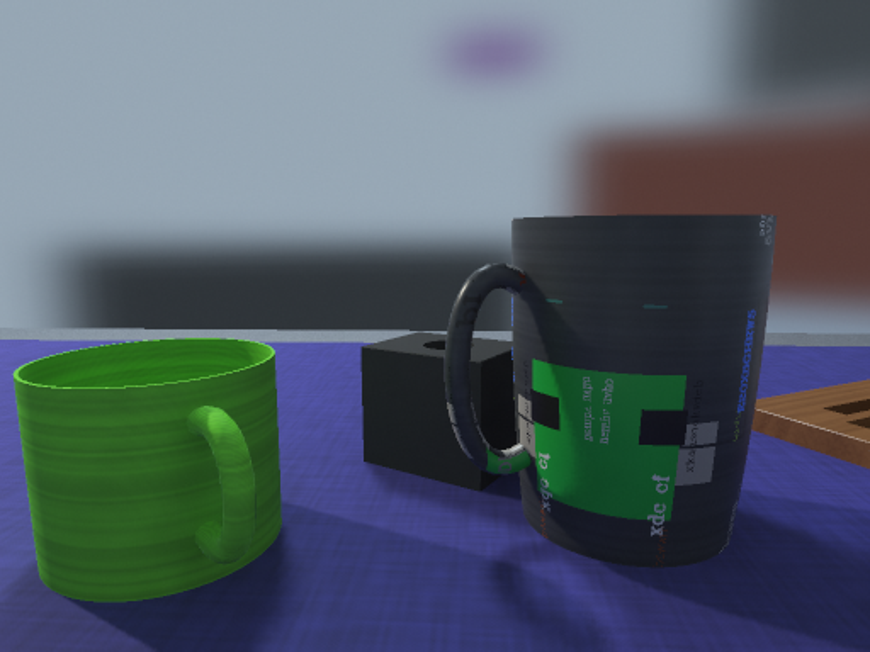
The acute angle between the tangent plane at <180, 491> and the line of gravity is 0°.
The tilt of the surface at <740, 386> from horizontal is 87°.
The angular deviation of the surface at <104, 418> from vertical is 0°.
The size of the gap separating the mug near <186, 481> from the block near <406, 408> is 6 cm.
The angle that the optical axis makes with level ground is 9°.
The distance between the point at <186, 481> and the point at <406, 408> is 12 cm.
